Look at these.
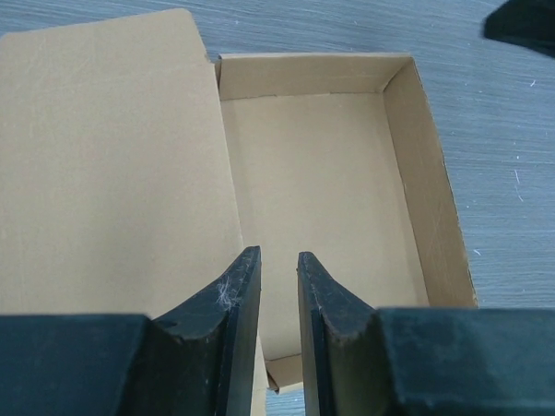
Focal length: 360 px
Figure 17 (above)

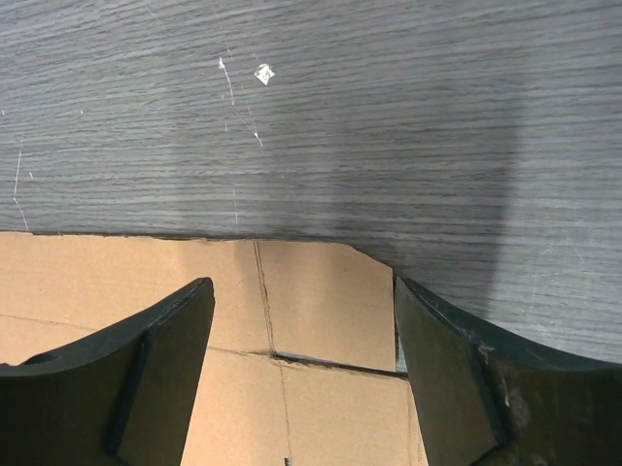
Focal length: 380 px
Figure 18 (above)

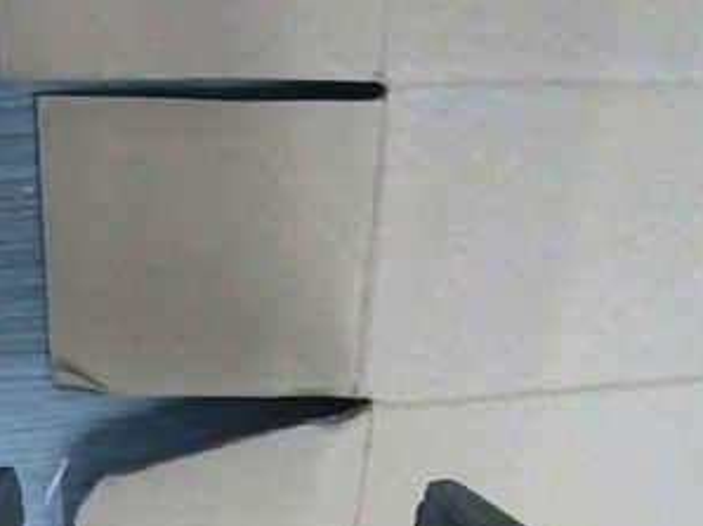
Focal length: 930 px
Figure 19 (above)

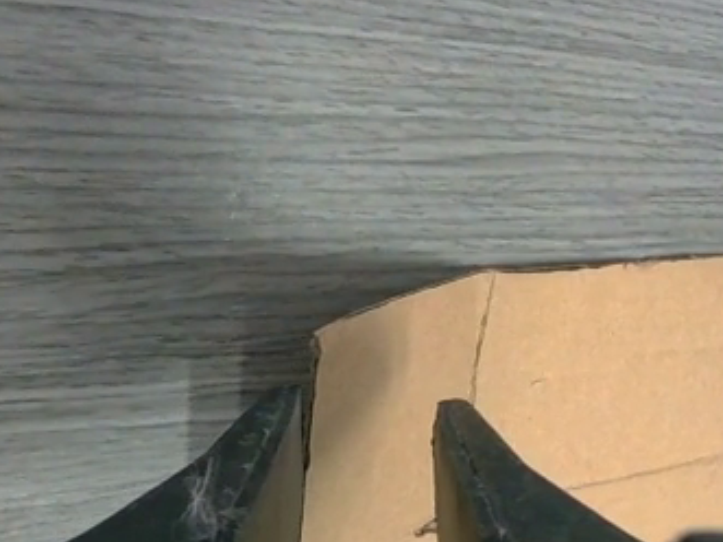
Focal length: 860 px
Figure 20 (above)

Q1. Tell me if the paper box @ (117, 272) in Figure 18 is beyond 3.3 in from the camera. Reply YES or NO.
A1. YES.

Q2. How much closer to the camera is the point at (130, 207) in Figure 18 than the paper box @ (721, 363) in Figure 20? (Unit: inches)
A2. 1.6 in.

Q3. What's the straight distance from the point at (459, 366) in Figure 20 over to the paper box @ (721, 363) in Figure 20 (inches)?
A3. 3.4 in.

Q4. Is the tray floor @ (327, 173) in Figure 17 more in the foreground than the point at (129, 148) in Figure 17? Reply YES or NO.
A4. NO.

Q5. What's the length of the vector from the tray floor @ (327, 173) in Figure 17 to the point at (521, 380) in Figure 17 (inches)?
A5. 13.2 in.

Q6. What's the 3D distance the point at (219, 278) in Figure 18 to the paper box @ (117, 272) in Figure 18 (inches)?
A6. 2.5 in.

